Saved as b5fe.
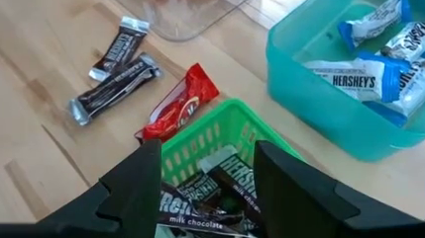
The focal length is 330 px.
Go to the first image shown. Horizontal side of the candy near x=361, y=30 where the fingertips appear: left
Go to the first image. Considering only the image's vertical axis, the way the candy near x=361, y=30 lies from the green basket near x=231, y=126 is up.
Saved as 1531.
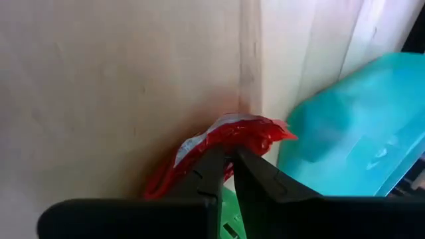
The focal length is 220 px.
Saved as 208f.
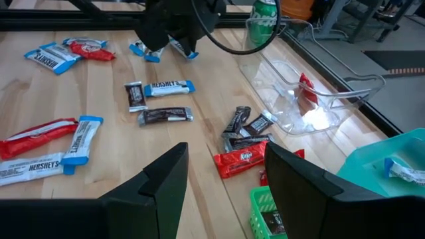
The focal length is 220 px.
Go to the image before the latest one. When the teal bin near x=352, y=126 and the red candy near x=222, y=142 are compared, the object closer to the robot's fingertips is the red candy.
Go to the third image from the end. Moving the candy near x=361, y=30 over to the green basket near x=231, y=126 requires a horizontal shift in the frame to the left.
